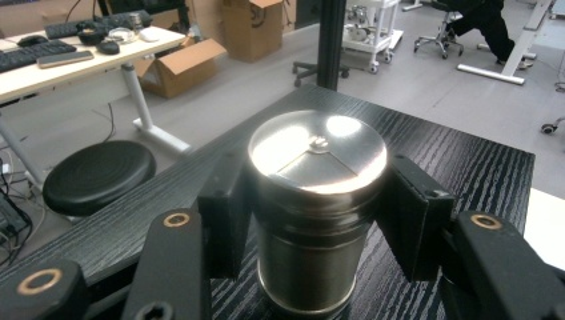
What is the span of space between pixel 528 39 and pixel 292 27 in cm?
213.6

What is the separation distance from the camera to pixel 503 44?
241.7 cm

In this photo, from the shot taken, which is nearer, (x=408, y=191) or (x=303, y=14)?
(x=408, y=191)

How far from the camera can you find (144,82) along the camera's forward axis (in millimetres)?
2118

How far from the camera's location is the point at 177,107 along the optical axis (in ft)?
6.57

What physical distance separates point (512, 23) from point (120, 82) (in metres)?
3.91

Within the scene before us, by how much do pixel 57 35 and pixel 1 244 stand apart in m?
0.86

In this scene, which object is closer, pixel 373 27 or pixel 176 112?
pixel 176 112

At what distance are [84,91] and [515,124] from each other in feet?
8.12

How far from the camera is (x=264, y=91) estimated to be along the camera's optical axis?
7.189ft

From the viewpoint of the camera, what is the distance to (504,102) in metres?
2.06

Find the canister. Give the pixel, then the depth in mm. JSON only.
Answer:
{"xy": [316, 200], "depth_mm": 64}

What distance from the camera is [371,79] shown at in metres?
2.34

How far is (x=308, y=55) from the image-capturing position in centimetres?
277.8

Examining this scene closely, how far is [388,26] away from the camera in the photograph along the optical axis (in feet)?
8.55

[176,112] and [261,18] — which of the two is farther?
[261,18]

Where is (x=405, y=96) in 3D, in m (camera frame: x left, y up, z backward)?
(-0.898, 0.470, -2.113)

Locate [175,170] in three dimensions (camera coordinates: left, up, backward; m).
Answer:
(0.073, -0.006, -0.195)
